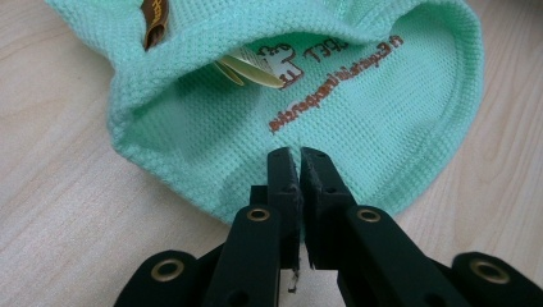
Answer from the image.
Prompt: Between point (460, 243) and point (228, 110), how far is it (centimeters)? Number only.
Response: 12

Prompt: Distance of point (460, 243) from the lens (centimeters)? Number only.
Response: 12

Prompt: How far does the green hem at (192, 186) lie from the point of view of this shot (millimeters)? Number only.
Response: 85

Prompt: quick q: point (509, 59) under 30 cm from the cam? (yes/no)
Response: Yes

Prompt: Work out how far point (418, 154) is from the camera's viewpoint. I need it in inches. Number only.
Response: 5

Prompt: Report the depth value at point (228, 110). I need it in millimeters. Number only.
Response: 100

